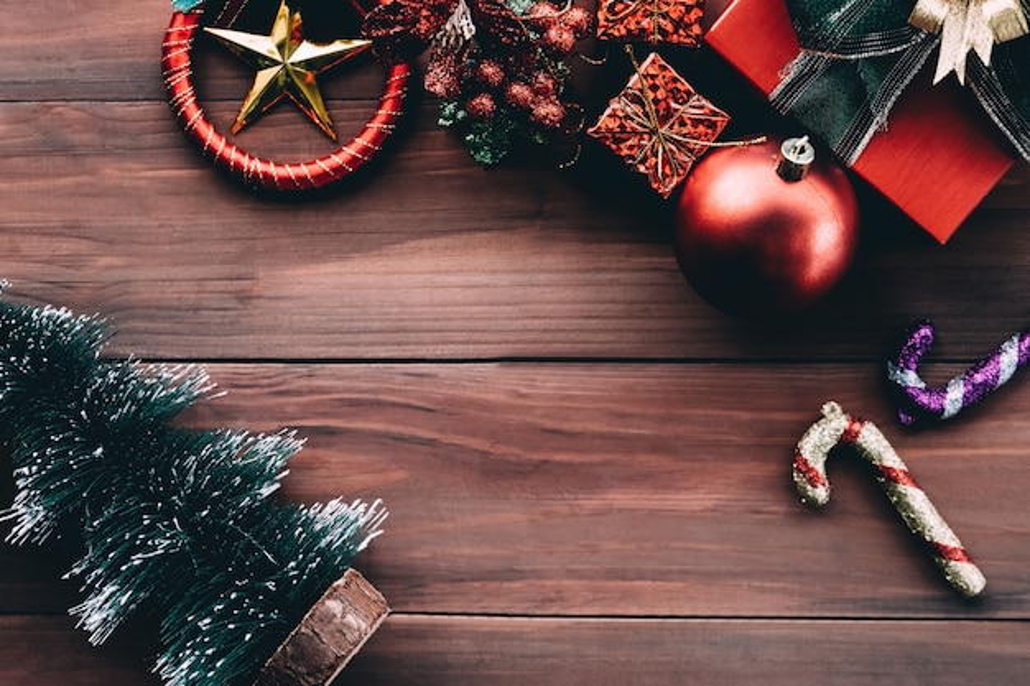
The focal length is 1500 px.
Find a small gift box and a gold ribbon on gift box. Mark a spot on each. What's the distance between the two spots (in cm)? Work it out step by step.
Small gift box: pixel (658, 124), depth ≈ 48.4 cm
Gold ribbon on gift box: pixel (667, 132), depth ≈ 48.4 cm
Offset across the image ≈ 0.4 cm
Depth offset = 48.4 - 48.4 = 0.0 cm
Total distance = sqrt(offset across the image^2 + depth offset^2) = sqrt(0.4^2 + 0.0^2) = 0.4 cm
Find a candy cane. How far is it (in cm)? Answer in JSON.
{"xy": [890, 484], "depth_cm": 50.3}
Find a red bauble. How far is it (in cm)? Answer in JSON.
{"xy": [765, 227], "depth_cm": 45.7}
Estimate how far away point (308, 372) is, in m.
0.519
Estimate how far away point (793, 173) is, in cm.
45.9
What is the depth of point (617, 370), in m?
0.516
